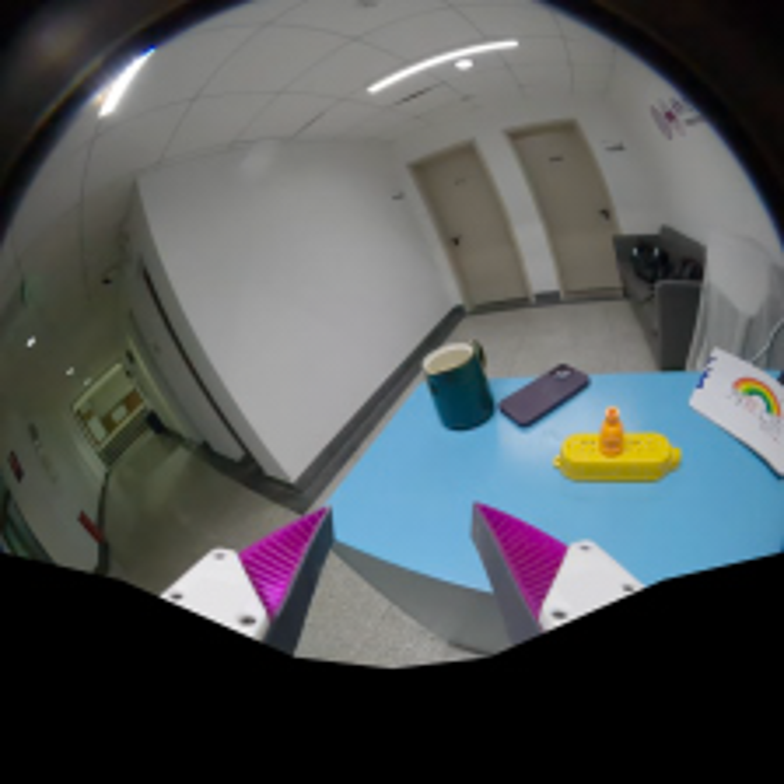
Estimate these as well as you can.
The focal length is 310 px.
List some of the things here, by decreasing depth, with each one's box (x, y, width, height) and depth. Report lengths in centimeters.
- beige door: [413, 147, 115, 161], 300.6 cm
- beige door: [511, 126, 112, 168], 243.8 cm
- purple smartphone: [500, 364, 88, 63], 46.6 cm
- dark green mug: [424, 340, 70, 90], 45.1 cm
- yellow plastic toy: [553, 406, 129, 77], 27.7 cm
- small orange bottle: [598, 406, 25, 52], 27.5 cm

